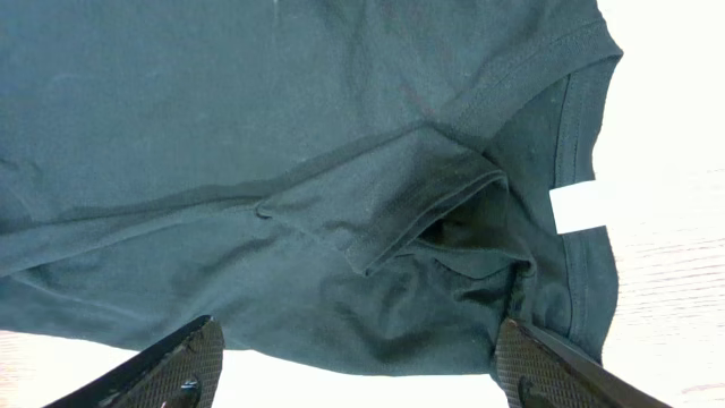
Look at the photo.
Measured along the approach axis, the fingertips are short of the white tag seen at x=580, y=200 by 0.13 meters.
The along-axis distance from the fingertips to the black fabric seen at x=286, y=162 works out to 0.18 meters.
Compared with the fingertips, the black fabric seen at x=286, y=162 sits off to the side by 0.05 meters left.
